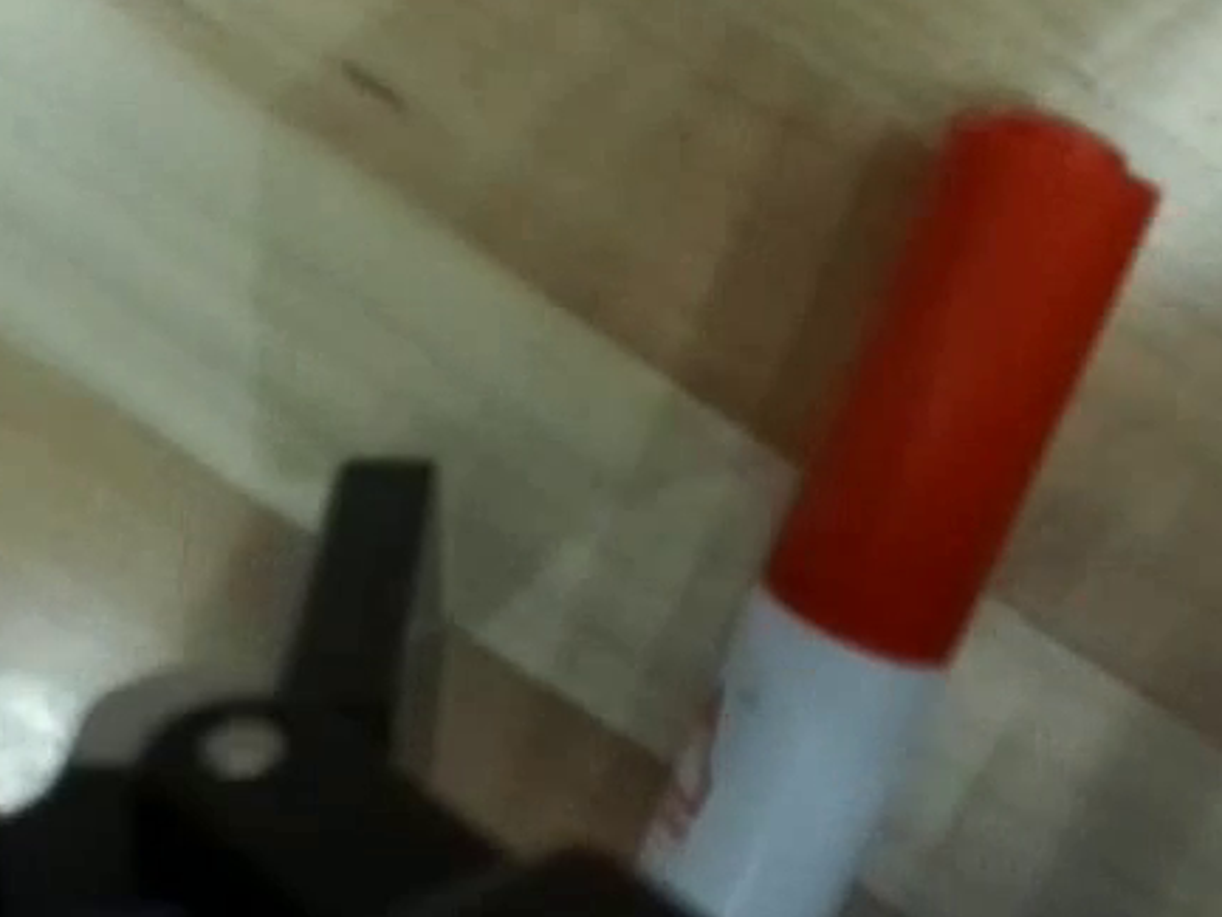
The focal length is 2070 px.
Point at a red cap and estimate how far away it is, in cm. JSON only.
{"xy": [1017, 255], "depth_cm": 15.2}
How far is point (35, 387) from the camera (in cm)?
16.6
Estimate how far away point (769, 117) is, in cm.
16.0
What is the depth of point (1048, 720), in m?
0.168
